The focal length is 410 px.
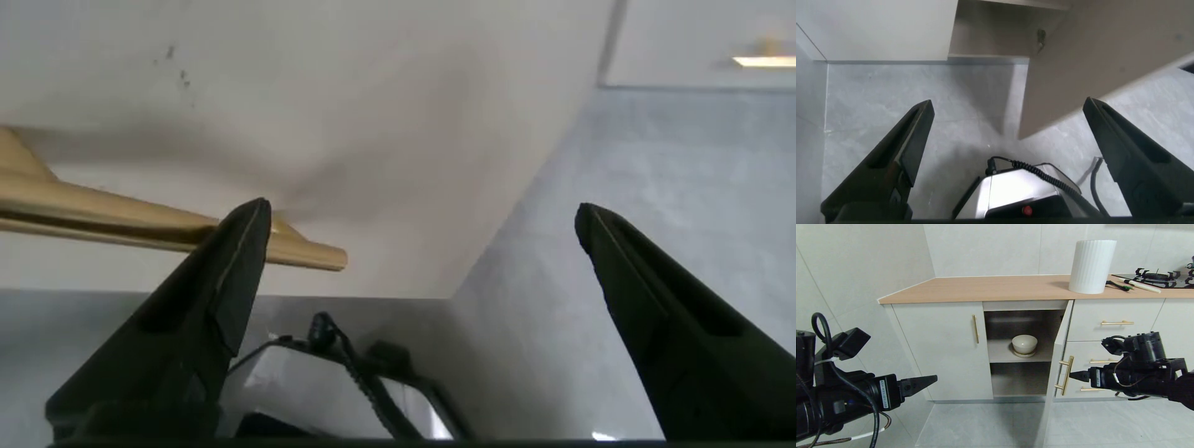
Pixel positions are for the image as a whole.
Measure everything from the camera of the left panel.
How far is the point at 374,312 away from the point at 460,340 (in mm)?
171

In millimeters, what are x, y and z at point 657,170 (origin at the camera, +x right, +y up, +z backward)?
(417, 85, -638)

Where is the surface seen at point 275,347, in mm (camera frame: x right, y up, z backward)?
(-166, -171, -560)

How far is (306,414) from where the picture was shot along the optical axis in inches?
20.35

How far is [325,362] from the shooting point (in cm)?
51.9

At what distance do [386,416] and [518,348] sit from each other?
292mm

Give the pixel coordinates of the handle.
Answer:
[163,224]

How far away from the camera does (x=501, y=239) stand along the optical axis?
27.91 inches

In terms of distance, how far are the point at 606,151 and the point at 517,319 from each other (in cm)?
31.6

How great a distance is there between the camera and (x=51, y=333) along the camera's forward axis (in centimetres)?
74.4

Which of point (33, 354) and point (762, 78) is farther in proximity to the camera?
point (33, 354)

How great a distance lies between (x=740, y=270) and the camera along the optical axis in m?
0.58

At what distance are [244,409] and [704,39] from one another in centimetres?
73.5

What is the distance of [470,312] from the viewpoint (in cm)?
70.6

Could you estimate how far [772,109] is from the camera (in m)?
0.60

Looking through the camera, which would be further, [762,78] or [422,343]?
[422,343]

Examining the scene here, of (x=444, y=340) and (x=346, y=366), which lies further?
(x=444, y=340)

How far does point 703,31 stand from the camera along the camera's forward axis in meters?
0.44
